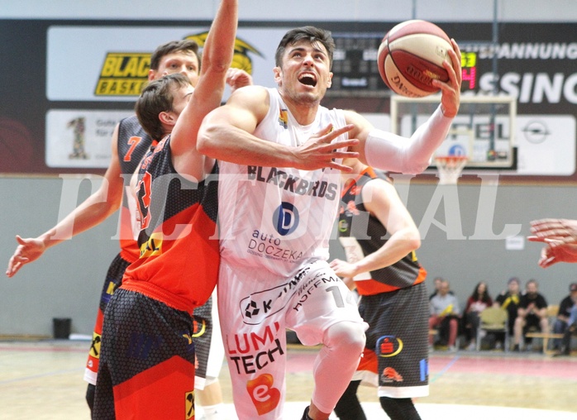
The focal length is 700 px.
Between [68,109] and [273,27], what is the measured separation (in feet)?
17.4

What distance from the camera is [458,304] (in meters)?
15.7

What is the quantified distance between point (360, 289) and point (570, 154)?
12.9m

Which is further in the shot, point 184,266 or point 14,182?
point 14,182

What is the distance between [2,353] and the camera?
1338 centimetres

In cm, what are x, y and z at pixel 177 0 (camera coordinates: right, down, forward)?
(-270, -509, 1705)

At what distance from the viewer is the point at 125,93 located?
16.8m

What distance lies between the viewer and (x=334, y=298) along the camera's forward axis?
339cm

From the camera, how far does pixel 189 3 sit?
1700 centimetres

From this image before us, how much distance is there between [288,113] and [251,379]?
1.38 metres

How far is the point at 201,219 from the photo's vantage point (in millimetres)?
3301

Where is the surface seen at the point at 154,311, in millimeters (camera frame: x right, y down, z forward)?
(-591, 448, 3105)

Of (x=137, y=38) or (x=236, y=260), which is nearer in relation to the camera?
(x=236, y=260)

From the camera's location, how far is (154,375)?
3057mm

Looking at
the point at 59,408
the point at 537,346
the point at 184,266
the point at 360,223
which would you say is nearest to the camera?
the point at 184,266

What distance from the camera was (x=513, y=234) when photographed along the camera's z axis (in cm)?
1630

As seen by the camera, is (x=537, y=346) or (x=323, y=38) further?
(x=537, y=346)

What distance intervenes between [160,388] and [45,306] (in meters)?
14.7

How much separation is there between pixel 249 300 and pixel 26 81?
15246 millimetres

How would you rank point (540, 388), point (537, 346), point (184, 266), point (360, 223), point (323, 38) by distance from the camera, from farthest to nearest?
point (537, 346), point (540, 388), point (360, 223), point (323, 38), point (184, 266)

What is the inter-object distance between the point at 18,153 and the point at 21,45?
267 cm

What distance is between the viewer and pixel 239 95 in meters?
3.56

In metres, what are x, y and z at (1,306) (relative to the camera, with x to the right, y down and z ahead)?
(-6.88, 2.31, 16.80)
